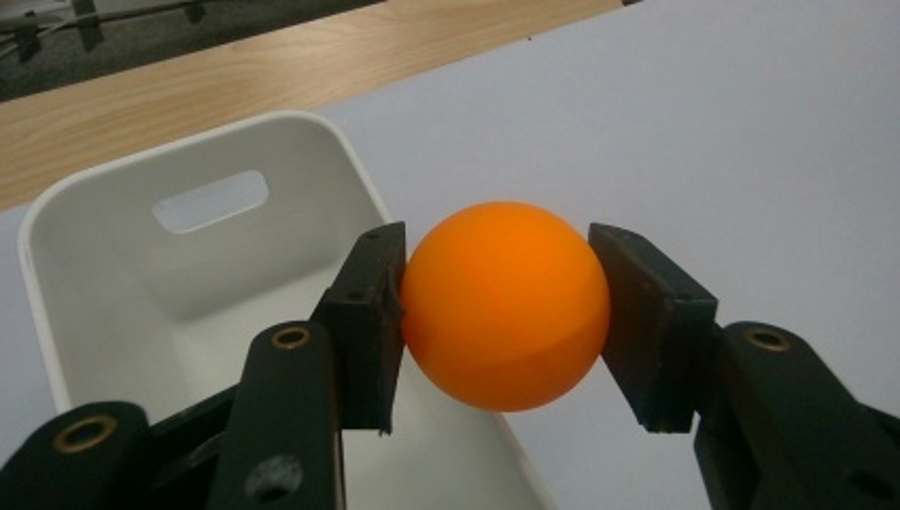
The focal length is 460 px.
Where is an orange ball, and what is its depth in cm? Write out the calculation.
Position in the image: (504, 292)
Opposite edges: (404, 307), (608, 307)
Span in the image = 608 − 404 = 204 px
Actual span ≈ 4.0 cm
Distance from the camera = focal length × actual span / span in the image = 460 × 4.0 / 204 = 9.0 cm
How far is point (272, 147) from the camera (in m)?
0.17
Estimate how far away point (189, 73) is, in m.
0.32
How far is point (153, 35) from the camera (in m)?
1.24
